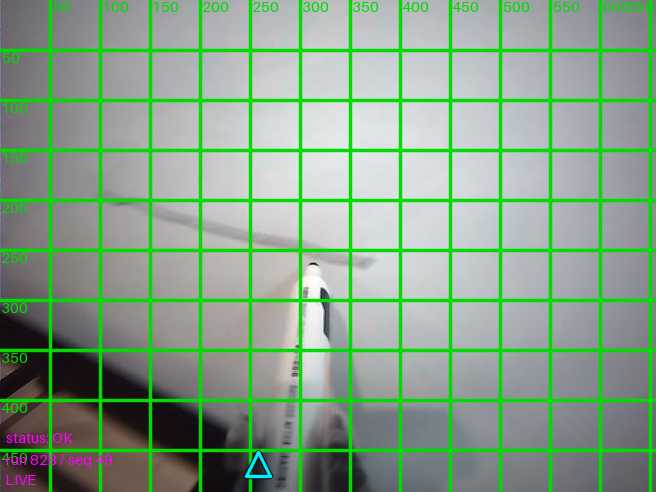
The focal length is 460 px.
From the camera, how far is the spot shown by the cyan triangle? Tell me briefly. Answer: About 3.3 inches from the camera.
